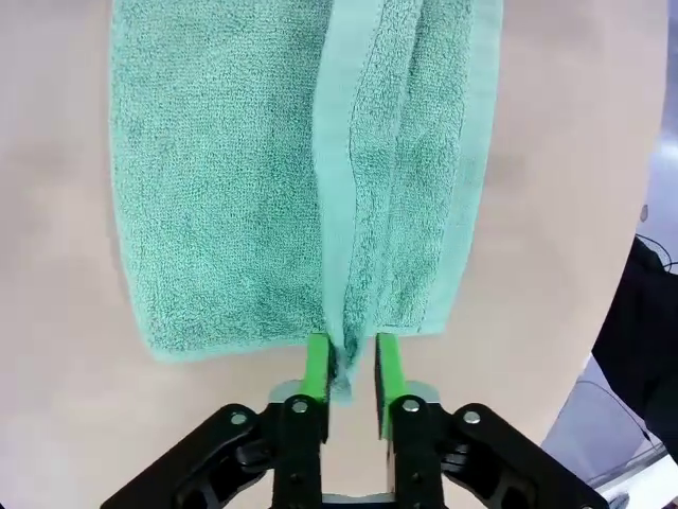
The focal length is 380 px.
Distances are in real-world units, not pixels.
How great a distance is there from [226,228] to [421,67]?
0.367ft

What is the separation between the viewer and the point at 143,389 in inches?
8.06

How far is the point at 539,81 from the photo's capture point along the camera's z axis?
6.66 inches

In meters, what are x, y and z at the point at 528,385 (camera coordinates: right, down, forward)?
(0.146, 0.095, 0.264)

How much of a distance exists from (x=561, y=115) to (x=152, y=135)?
8.28 inches

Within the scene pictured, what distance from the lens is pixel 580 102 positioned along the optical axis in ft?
0.58

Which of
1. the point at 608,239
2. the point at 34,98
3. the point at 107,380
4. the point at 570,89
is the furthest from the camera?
the point at 608,239

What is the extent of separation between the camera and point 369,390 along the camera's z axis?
9.18 inches

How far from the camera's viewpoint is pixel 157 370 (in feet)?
0.66

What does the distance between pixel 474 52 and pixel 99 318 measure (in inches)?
9.21

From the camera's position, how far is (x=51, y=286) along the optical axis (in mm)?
169

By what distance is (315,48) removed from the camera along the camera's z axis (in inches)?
5.76

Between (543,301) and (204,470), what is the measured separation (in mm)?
226

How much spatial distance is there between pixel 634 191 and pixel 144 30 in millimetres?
305

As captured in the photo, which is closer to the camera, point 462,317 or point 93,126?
point 93,126

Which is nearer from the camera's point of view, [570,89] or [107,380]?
[570,89]

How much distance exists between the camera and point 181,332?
18.6 cm

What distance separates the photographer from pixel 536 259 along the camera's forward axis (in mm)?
215

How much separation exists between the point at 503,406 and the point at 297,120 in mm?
252

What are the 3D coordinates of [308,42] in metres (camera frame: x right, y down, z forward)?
(-0.013, -0.094, 0.145)

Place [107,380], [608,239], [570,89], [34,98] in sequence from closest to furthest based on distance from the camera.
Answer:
[34,98] < [570,89] < [107,380] < [608,239]

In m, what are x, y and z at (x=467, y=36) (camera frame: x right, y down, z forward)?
(0.058, -0.102, 0.146)

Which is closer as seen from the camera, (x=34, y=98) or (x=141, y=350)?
(x=34, y=98)
